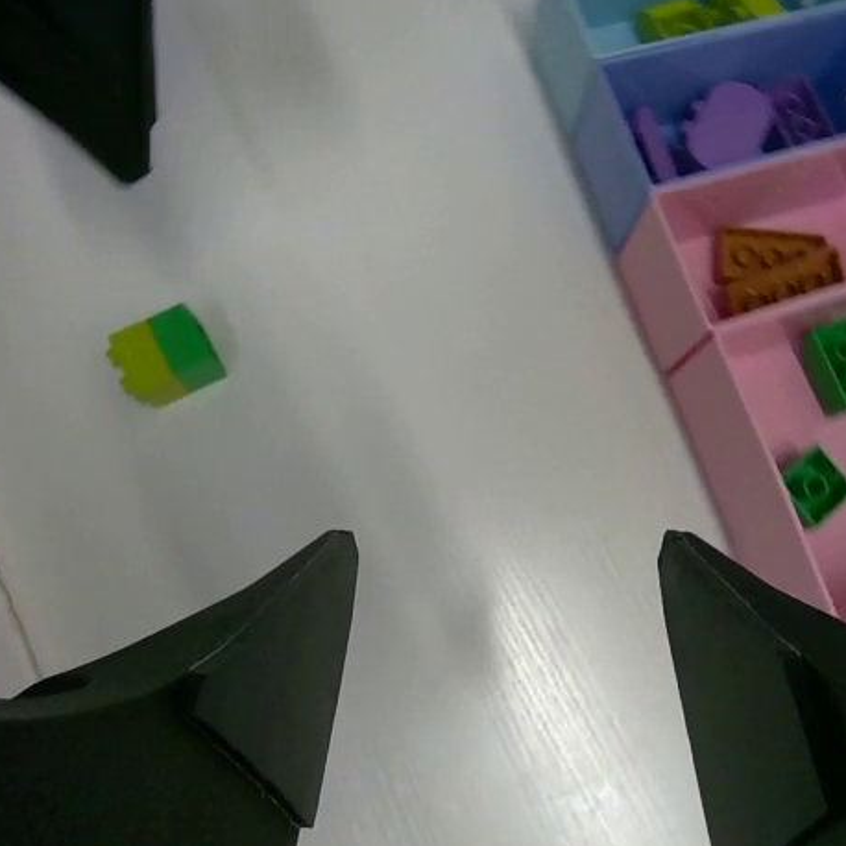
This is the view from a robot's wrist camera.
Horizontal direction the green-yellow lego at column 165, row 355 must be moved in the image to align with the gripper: right.
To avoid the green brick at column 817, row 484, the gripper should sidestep left.
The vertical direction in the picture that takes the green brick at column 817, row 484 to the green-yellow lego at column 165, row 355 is up.
